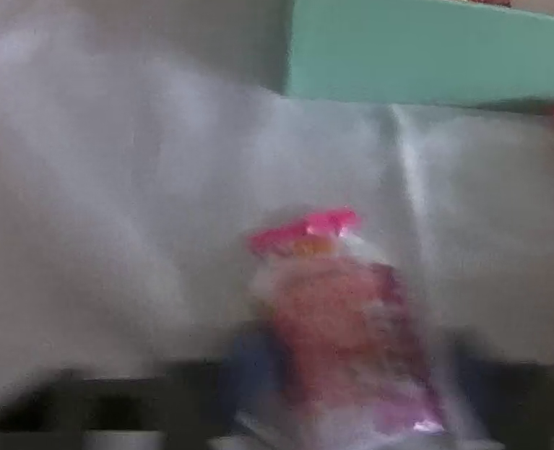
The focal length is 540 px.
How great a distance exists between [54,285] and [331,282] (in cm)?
9.6

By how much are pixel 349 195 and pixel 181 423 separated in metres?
0.136

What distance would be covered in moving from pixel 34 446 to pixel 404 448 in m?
0.115

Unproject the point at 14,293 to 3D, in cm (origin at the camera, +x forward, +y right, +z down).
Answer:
(17.5, -9.5, 2.5)

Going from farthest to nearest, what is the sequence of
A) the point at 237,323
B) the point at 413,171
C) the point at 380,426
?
1. the point at 413,171
2. the point at 237,323
3. the point at 380,426

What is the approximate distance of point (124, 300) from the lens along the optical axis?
177 mm

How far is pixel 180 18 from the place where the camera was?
0.807 ft

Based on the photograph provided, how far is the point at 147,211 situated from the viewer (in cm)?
19.4

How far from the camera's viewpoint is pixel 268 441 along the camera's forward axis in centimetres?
15.2

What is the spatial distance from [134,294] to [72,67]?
0.116 meters

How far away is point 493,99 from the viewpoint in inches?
8.64

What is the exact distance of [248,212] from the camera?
0.196 m

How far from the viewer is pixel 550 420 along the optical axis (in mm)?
72

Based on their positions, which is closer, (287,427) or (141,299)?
(287,427)

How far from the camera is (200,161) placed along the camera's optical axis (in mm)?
206

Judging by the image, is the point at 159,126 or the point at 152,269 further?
the point at 159,126

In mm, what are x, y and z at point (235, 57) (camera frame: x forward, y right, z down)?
(234, -20, -75)

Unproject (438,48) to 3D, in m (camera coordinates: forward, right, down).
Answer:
(0.196, 0.062, -0.069)

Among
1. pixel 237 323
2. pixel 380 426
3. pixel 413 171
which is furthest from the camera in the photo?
pixel 413 171

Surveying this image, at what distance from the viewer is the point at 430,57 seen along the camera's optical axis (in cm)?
20.1
